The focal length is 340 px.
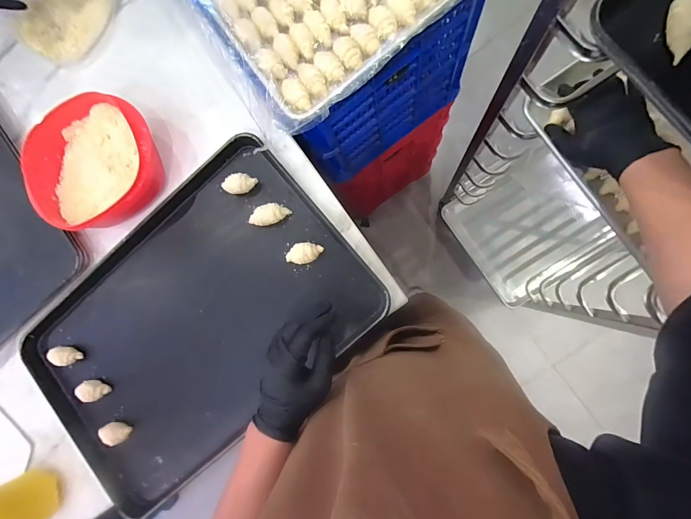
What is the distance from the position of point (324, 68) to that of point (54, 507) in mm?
945

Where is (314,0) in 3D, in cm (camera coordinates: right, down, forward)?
(-4.7, -39.9, 53.0)

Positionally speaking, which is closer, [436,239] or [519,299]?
[519,299]

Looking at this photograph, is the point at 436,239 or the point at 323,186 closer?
the point at 323,186

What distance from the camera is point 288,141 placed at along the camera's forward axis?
1.975 ft

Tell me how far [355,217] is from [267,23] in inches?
28.16

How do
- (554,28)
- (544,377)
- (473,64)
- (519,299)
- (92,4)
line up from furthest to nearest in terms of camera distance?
(544,377)
(473,64)
(519,299)
(92,4)
(554,28)

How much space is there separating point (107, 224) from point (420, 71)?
2.108 ft

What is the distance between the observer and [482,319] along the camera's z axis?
4.800ft

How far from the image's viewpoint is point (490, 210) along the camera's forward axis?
3.890 feet

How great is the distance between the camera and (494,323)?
1454 mm

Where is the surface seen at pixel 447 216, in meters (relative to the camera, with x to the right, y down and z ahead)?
(0.355, -0.150, 1.195)

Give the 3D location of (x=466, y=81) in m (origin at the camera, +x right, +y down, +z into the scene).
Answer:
(0.458, -0.673, 1.296)

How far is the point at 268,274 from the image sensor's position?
24.85 inches

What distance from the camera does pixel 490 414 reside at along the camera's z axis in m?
0.290

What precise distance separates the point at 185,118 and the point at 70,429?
62.3 cm

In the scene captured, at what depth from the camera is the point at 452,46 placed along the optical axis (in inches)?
25.81

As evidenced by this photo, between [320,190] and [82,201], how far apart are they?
43.1 cm

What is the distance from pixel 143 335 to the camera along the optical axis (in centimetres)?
67.4

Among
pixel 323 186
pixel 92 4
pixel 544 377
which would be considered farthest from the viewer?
pixel 544 377

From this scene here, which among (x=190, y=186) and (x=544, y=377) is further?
(x=544, y=377)

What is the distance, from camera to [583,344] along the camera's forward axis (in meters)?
1.292

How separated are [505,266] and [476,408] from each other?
0.958 m
